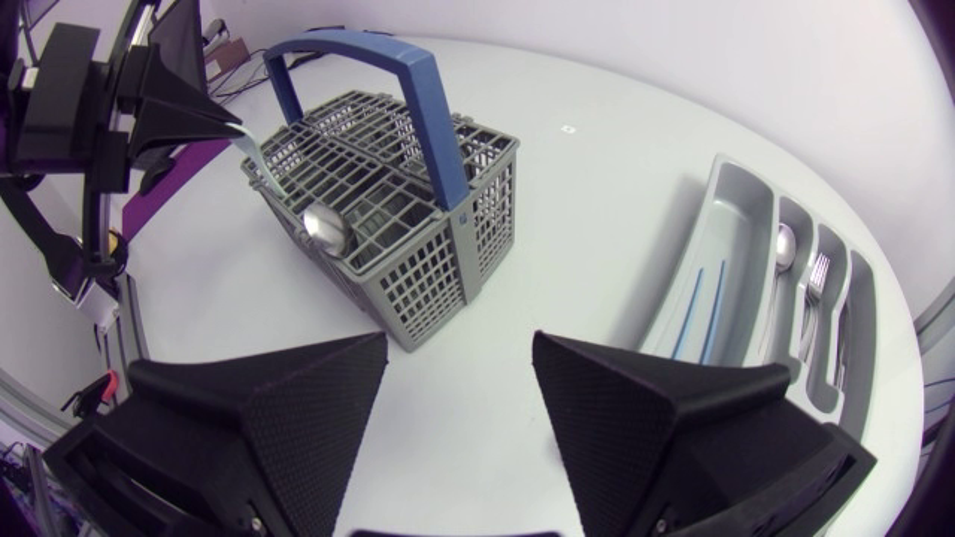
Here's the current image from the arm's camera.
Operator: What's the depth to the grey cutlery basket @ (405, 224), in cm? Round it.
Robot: Maybe 19 centimeters.
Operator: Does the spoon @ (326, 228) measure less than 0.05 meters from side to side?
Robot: Yes
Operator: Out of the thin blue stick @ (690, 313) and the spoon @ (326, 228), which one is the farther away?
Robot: I think the thin blue stick.
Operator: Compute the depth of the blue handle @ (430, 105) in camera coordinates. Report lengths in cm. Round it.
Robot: About 15 centimeters.
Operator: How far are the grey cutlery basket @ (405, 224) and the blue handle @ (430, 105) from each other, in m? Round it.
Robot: Roughly 0.07 meters in a straight line.
